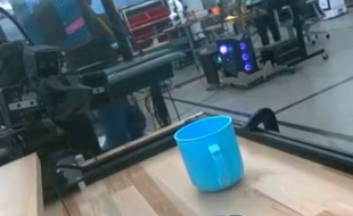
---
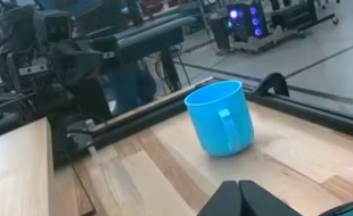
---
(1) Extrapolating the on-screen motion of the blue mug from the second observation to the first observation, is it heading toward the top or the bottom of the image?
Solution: the bottom
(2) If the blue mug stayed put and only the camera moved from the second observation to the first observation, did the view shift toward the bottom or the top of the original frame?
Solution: the top
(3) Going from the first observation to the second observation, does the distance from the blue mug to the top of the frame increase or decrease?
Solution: decrease
